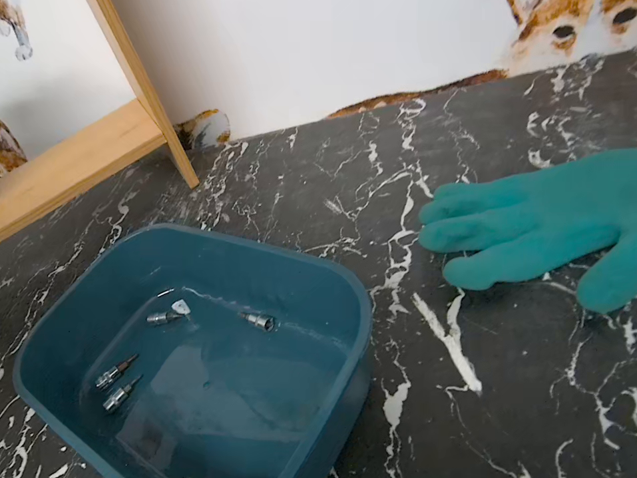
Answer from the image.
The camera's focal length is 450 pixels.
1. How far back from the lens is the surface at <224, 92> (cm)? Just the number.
59.2
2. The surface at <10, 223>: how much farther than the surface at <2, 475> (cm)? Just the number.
14.9
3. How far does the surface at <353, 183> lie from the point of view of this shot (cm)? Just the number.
44.9
